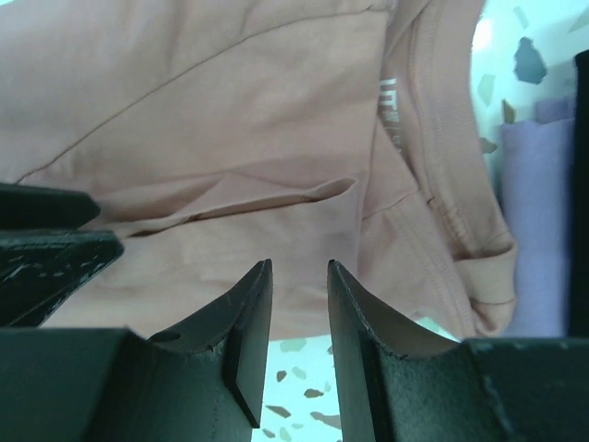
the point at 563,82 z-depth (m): 0.167
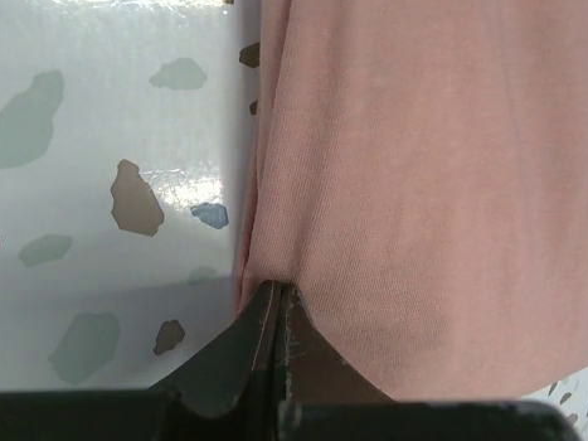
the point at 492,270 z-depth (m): 0.185
